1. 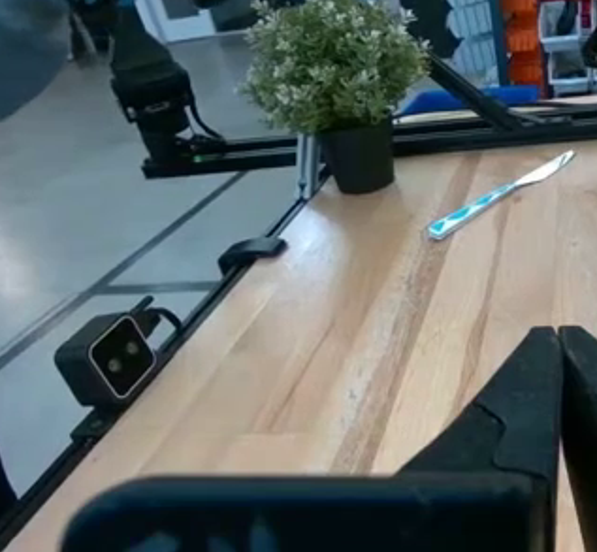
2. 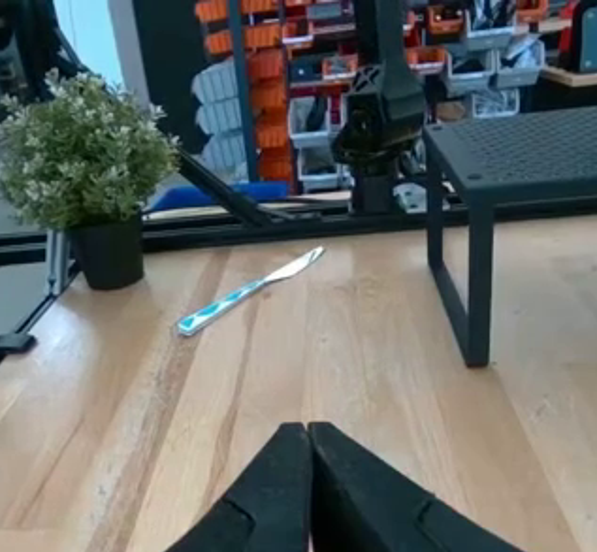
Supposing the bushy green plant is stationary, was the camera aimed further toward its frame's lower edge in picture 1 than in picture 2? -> yes
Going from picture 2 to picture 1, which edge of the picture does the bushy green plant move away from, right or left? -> left
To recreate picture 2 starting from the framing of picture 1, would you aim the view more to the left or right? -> right
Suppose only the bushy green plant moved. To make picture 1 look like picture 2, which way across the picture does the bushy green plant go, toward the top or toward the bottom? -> toward the bottom
